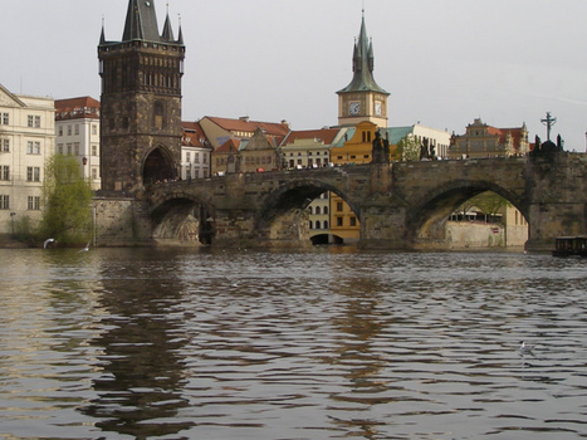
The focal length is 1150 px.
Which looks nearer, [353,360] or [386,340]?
[353,360]

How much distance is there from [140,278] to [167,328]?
20.8 m

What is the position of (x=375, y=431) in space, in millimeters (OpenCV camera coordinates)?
(714, 1865, 10228)

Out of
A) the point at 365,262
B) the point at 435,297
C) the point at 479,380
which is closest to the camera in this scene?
the point at 479,380

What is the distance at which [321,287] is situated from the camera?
35.2 metres

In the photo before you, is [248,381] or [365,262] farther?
[365,262]

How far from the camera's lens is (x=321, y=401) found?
11.9 m

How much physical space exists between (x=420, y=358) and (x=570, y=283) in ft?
76.1

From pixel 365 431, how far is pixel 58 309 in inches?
614

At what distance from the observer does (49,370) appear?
14.2 meters

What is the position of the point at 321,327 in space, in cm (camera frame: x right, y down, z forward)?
(49, 193, 2080)

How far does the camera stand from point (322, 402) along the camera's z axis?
11768 mm

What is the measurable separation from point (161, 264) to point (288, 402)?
45164mm

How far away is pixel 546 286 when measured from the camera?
36.5m

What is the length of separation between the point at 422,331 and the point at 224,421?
32.9 ft

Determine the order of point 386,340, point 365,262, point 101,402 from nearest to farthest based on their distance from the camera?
point 101,402, point 386,340, point 365,262

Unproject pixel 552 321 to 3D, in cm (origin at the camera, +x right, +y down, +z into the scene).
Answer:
(499, 196, 2278)

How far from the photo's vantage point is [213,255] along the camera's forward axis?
74.4 metres

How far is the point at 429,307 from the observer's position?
86.7ft

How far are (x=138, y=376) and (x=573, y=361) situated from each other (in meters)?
6.02

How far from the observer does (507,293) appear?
107 feet

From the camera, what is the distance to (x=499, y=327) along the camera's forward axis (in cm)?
2129
